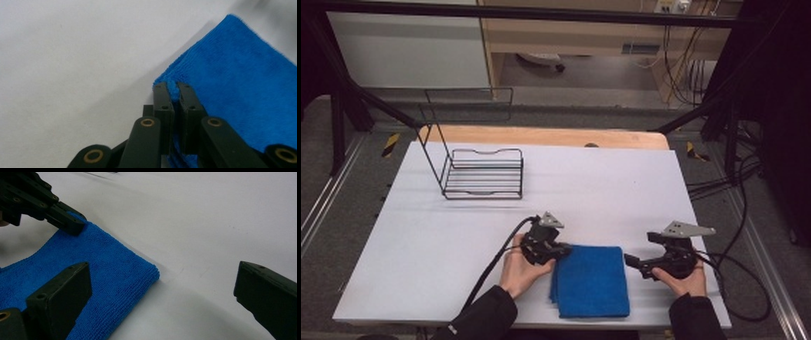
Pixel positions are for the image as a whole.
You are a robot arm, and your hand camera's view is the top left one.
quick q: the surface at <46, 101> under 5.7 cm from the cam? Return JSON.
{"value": false}

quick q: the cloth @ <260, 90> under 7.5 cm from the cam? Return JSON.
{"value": false}

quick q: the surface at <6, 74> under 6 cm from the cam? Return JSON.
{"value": false}

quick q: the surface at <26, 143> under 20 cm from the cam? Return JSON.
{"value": true}

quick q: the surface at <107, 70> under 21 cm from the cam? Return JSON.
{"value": true}

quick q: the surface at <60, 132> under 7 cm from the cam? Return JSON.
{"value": false}

